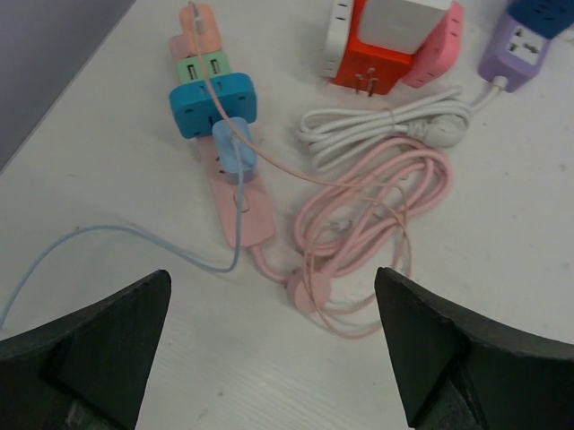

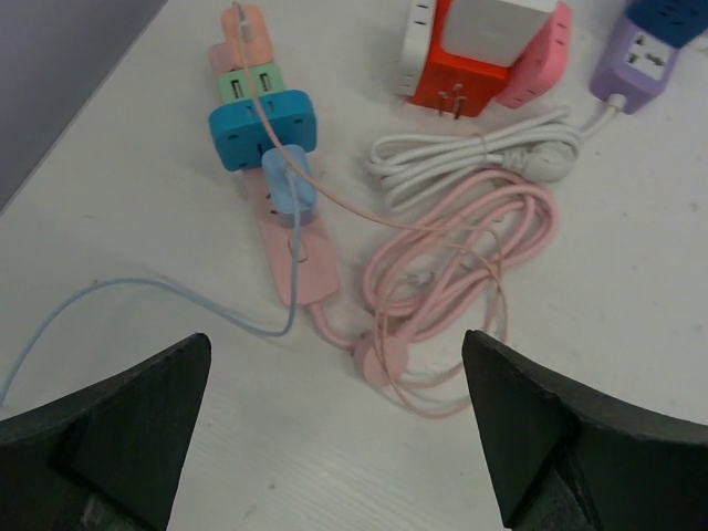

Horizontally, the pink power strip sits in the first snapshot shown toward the right.
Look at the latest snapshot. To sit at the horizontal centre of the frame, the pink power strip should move left.
